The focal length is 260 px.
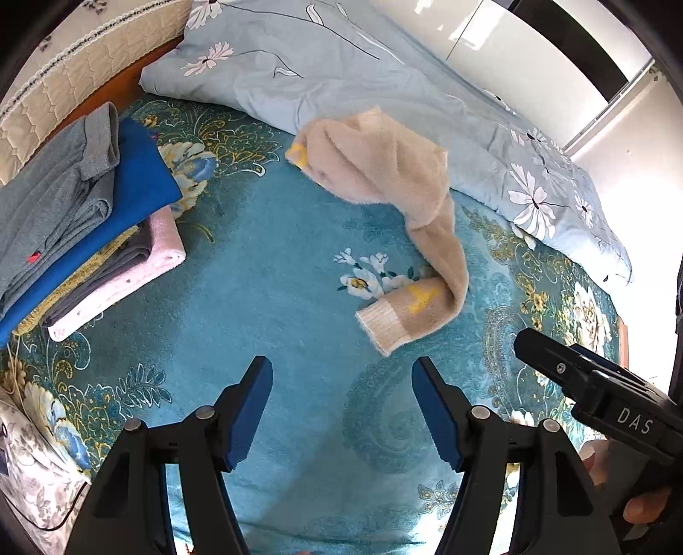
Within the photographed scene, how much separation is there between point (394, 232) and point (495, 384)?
340 mm

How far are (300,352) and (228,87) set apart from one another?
0.564 m

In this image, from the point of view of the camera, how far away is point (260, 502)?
26.5 cm

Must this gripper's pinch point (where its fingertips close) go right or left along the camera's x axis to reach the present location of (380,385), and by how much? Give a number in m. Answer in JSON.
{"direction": "right", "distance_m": 0.059}

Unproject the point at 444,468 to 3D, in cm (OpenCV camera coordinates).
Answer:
(17.1, 28.5, 33.6)

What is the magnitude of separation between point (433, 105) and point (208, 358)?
788mm

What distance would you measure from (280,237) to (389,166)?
0.200 m

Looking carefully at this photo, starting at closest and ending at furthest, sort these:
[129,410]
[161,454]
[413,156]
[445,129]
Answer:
[161,454] < [129,410] < [413,156] < [445,129]

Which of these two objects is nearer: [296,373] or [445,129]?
[296,373]

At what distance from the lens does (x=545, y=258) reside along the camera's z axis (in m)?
0.559

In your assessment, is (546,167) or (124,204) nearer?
(124,204)

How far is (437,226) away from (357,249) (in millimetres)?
149

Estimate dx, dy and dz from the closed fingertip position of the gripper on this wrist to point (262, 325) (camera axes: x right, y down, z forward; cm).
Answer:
(-10.8, 0.9, 22.2)

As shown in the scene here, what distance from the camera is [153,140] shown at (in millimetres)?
230

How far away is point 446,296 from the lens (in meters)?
0.369

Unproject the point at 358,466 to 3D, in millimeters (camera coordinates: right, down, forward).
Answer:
(26, 244, 314)

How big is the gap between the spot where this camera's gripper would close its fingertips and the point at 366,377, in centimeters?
25.0

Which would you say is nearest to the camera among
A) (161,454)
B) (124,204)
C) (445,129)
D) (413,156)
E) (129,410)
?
(161,454)

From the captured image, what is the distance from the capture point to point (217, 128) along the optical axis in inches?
17.47

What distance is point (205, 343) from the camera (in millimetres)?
324

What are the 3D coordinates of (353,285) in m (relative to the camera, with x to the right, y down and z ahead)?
(0.020, -0.013, 0.406)

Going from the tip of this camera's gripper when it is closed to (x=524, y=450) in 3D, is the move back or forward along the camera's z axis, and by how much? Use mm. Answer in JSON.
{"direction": "back", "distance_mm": 69}

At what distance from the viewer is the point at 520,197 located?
1.706 ft

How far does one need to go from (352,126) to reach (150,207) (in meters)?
0.420

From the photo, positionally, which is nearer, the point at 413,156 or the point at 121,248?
the point at 121,248

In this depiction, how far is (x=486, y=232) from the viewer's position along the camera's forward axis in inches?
20.43

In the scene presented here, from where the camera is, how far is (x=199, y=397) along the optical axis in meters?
0.297
